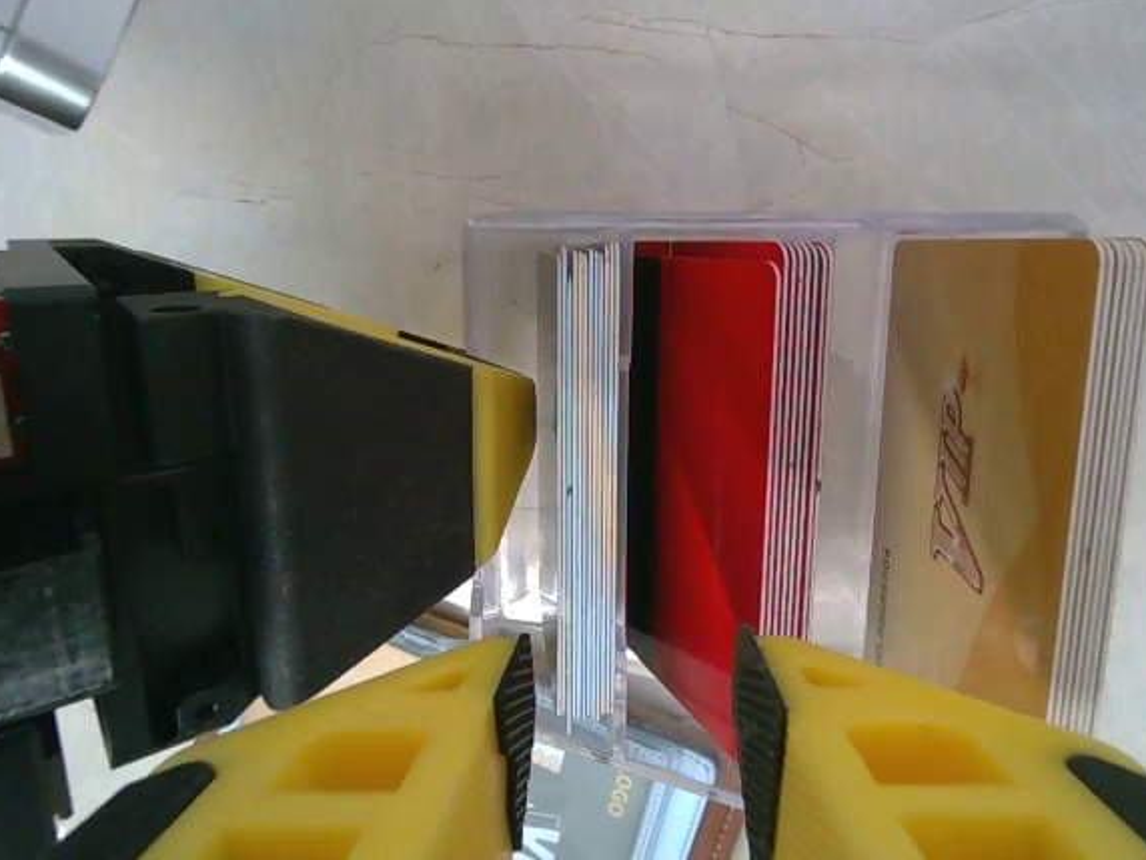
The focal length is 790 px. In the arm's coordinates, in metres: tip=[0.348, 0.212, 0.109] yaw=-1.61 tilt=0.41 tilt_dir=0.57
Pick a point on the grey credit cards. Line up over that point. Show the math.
Grey credit cards: at (590, 480)
Spot straight below the gripper: (692, 557)
Error right in the picture ≈ -0.017 m
Error up in the picture ≈ 0.013 m
Picture right, in the arm's axes = (cos(yaw), sin(yaw)) = (cos(-1.61), sin(-1.61)) = (-0.039, -0.999)
Picture up, in the arm's axes = (-sin(yaw), cos(yaw)) = (0.999, -0.039)
Move = error right * picture right + error up * picture up = -0.017 * (-0.039, -0.999) + 0.013 * (0.999, -0.039) = (0.014, 0.016) m
Goal = tip + move = (0.348, 0.212) + (0.014, 0.016) = (0.362, 0.228) m
Distance to move = sqrt(0.014^2 + 0.016^2) = 0.021 m
Lined up already (within 0.02 m)? 0.021 >= 0.02, so no
